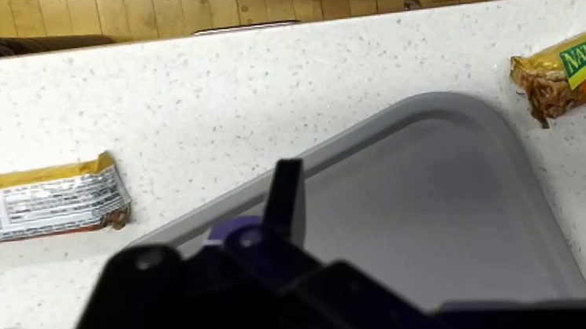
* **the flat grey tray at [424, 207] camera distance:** 0.390 meters
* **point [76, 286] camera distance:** 0.427 meters
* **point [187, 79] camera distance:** 0.379 meters
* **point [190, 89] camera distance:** 0.381 meters
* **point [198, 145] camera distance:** 0.391 meters
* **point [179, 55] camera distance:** 0.375 meters
